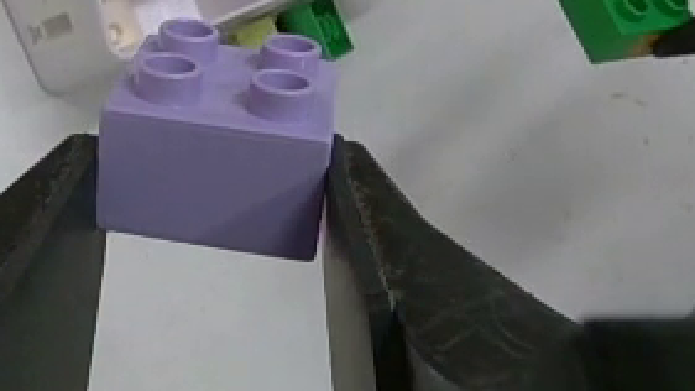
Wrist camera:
Operator: If this photo were printed and then turned round through a half circle, which side would the purple lego at pixel (213, 149) be on, left or right?
(A) left
(B) right
Robot: (B)
Operator: To put the purple lego at pixel (213, 149) at the image centre by sliding the object itself, should it move left or right?
(A) right
(B) left
Robot: (A)
Operator: Working up from the photo's lower edge, would the purple lego at pixel (213, 149) be met sooner than the dark green lego at pixel (312, 18)?
(A) no
(B) yes
Robot: (B)
